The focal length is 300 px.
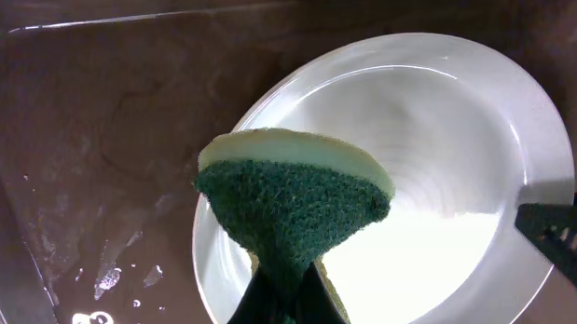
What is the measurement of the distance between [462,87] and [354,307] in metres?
0.133

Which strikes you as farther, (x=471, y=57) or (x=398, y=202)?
(x=398, y=202)

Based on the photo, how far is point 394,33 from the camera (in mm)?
129

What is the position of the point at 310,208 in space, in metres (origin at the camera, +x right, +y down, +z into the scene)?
(0.005, 0.011, 0.074)

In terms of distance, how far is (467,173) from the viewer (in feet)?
0.533

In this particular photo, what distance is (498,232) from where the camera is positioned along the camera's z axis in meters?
0.176

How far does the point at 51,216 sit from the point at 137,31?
9.5 cm

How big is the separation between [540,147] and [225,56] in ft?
0.559

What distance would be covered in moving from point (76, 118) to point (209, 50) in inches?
2.56

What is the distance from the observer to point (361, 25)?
0.137 meters

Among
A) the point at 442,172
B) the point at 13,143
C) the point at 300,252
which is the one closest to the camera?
the point at 300,252

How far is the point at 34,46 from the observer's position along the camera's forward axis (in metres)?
0.122

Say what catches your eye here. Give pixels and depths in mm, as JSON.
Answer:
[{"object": "sponge", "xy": [289, 200], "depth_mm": 73}, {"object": "plate", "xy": [437, 135], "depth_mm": 153}]

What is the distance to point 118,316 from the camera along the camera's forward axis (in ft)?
0.527

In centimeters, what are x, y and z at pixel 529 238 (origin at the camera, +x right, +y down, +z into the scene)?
(12.7, 4.0, 15.6)

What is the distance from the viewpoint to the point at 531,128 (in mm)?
157

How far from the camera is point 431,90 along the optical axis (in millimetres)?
146

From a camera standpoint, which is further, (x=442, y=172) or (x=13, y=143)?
(x=442, y=172)
